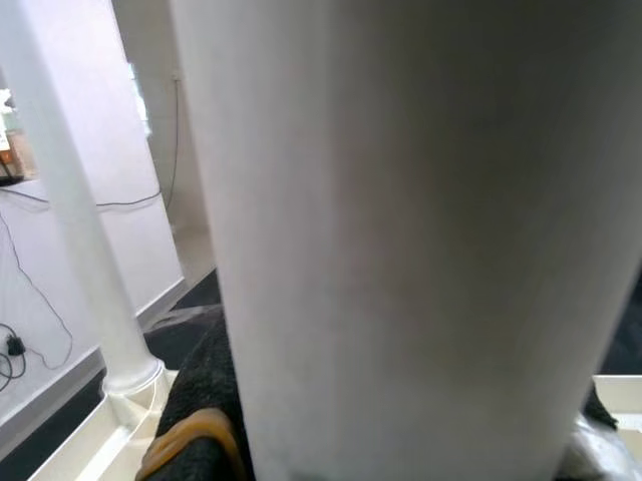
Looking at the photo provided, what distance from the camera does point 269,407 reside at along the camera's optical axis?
0.207 feet

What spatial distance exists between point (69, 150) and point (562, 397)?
0.34 meters

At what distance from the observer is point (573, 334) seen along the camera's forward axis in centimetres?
5.3

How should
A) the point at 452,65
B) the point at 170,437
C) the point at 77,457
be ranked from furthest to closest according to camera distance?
the point at 77,457
the point at 170,437
the point at 452,65

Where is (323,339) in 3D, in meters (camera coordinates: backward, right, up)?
(-0.055, 0.000, -0.014)

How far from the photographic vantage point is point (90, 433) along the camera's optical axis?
0.32 m

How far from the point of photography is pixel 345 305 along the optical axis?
0.05 metres

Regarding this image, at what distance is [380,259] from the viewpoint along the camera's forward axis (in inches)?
1.94

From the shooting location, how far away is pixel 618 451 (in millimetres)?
62

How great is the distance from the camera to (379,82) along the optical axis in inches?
1.68

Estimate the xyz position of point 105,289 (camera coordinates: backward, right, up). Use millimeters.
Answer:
(-325, -173, -43)

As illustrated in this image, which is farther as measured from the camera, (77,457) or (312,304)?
(77,457)

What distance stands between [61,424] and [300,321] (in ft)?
1.44

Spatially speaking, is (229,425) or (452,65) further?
(229,425)

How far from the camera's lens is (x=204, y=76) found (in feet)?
0.16

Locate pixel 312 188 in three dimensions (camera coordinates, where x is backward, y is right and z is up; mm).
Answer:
(-48, -1, 5)

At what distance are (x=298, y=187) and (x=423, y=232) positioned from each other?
0.02 meters

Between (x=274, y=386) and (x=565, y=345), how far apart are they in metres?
0.04

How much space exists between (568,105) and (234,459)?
0.07m

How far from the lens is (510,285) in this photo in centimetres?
4.8

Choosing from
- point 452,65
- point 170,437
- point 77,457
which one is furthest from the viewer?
point 77,457

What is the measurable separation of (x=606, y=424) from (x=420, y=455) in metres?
0.03
